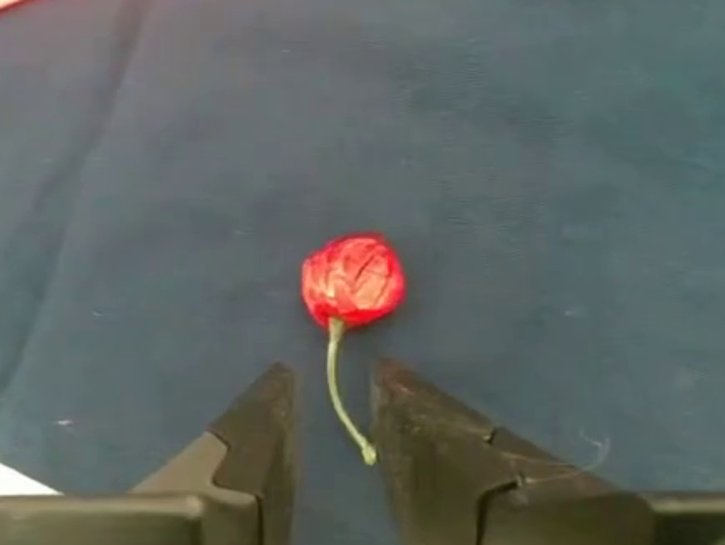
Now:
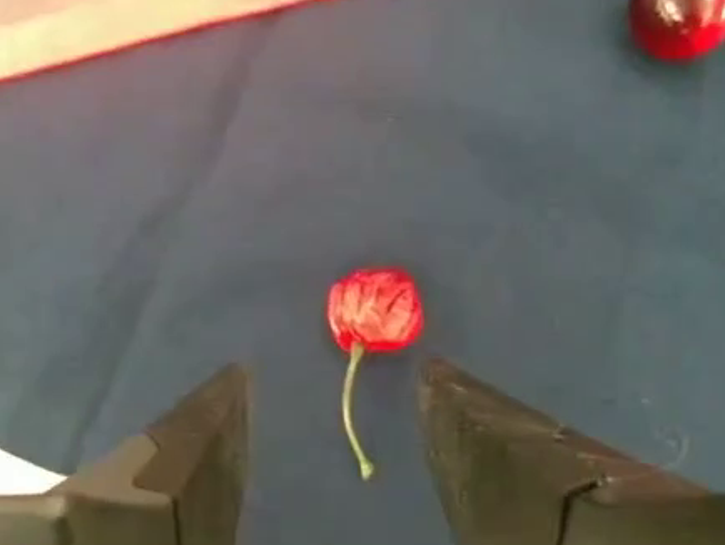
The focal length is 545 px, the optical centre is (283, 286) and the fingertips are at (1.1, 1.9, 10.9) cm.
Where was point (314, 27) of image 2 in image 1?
out of view
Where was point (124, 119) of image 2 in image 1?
[19, 75]
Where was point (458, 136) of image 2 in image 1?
[365, 60]
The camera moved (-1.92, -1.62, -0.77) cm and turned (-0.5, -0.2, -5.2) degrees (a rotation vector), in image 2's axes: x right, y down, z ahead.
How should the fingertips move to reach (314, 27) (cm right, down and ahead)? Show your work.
Same point in image 1: out of view, so can't triangulate
Depth ≈ 14.6 cm
Right of the camera = (x - centre x) * depth / focal length = (314 - 283) * 14.6 / 545 = 0.8 cm
Down from the camera = (y - centre y) * depth / focal length = (27 - 286) * 14.6 / 545 = -6.9 cm
From the fingertips = (right, down, depth) - fingertips = (0.8, -6.9, 14.6) - (1.1, 1.9, 10.9) = (-0.3, -8.8, 3.7) cm
Would the fingertips close on that exact spot? no
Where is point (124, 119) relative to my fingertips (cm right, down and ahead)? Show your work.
Same point in image 1: (19, 75)
Lens distortion: small
With the camera's turn undone = (19, 75) rotated by (0.5, 0.2, 5.2) degrees = (41, 47)
Disparity in x = 41 - 124 = -83 px
Pixels from centre = 41 - 283 = -242 px
Depth = (focal length * move right - pixels from centre * move ahead) / disparity = (545 * (-1.92) - (-242) * (-0.77)) / (-83) = (-1046.4 - 186.34) / (-83) = -1232.74 / (-83) = 14.9 cm
Right of the camera = (x - centre x) * depth / focal length = (124 - 283) * 14.9 / 545 = -4.3 cm
Down from the camera = (y - centre y) * depth / focal length = (119 - 286) * 14.9 / 545 = -4.6 cm
From the fingertips = (right, down, depth) - fingertips = (-4.3, -4.6, 14.9) - (1.1, 1.9, 10.9) = (-5.4, -6.5, 4.0) cm
Would the fingertips close on that exact spot? no
